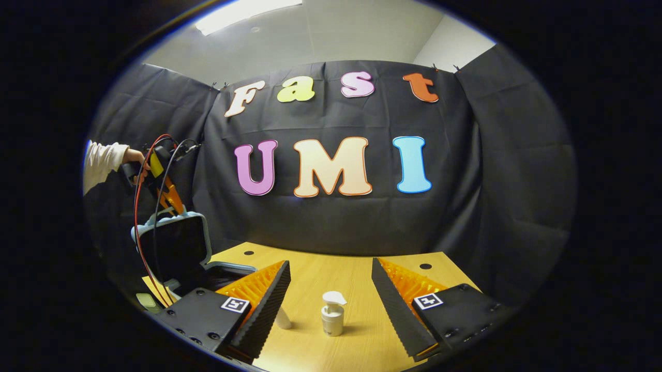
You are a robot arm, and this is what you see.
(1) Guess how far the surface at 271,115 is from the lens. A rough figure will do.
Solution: 0.87 m
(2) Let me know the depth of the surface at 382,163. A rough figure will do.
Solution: 0.74 m
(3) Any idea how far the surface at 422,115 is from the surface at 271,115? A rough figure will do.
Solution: 0.88 m
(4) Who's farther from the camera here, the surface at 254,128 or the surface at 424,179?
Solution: the surface at 254,128
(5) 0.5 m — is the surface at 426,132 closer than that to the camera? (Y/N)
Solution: N
